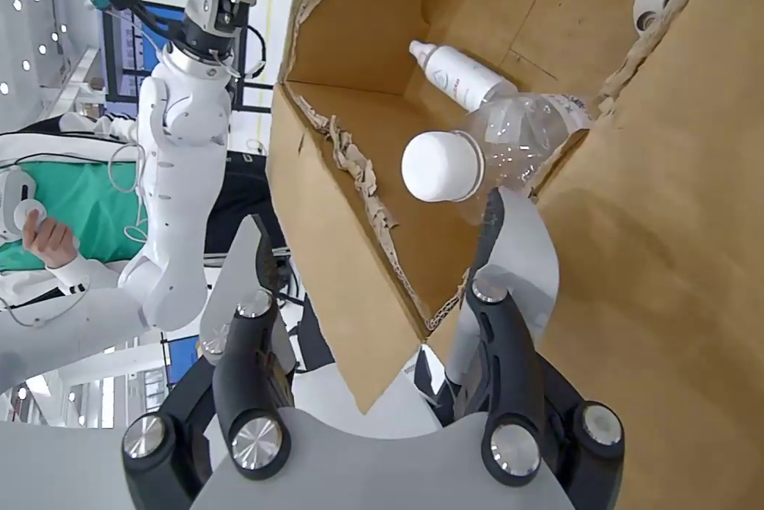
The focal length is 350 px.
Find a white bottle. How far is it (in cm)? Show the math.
Position in the image: (449, 70)
Edge pixels: (448, 94), (469, 58)
Span in pixels = √((469 - 448)² + (94 - 58)²) = 42 px
True span ≈ 3.6 cm
Depth = focal length × true span / span in pixels = 350 × 3.6 / 42 = 30.0 cm
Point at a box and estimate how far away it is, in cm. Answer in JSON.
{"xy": [716, 220], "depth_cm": 9.7}
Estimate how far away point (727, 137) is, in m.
0.09
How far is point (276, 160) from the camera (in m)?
0.37
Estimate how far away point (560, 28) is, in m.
0.28
